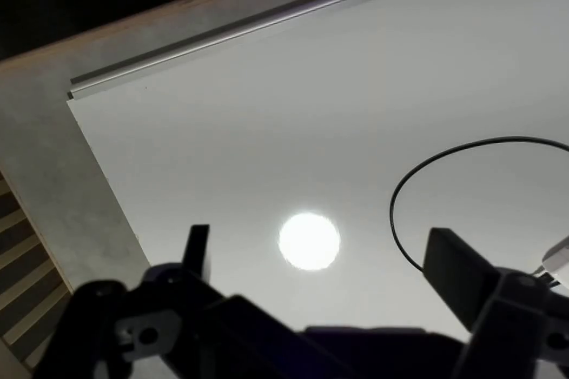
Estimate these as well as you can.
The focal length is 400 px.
How wide do my fingers need to spread to hold the bright round glare located at column 308, row 235?
roughly 8.7 cm

How far away from the viewer does the bright round glare located at column 308, row 235 sit?
Approximately 57.8 cm.

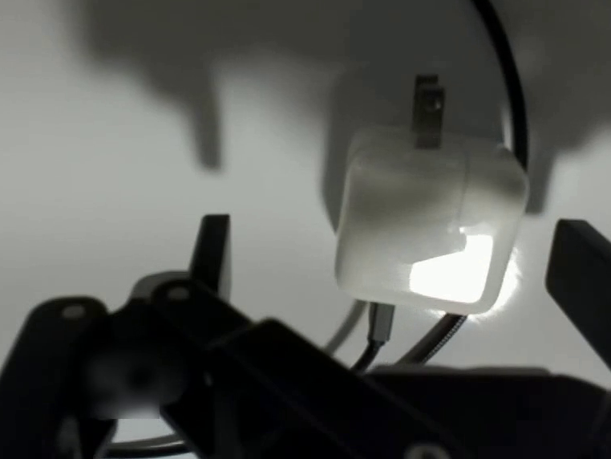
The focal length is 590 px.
How wide do my fingers need to spread to hold the small white charger block located at column 433, row 201?
roughly 4.5 cm

How far away from the viewer does the small white charger block located at column 433, row 201 sit?
Approximately 15.0 cm.

